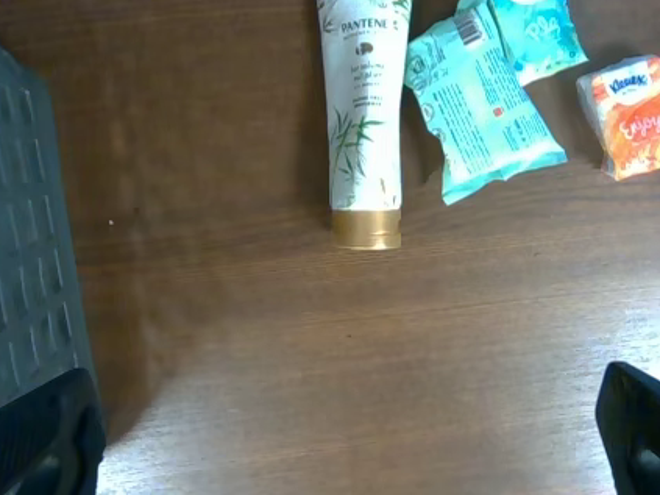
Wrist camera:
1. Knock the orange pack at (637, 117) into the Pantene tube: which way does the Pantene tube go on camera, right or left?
Left
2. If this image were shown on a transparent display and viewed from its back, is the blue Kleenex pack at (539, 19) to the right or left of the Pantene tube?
Left
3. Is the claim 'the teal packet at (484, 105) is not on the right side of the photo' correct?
No
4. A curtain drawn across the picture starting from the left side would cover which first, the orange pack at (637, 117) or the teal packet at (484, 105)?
The teal packet
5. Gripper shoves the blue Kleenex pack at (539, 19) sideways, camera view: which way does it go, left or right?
Right
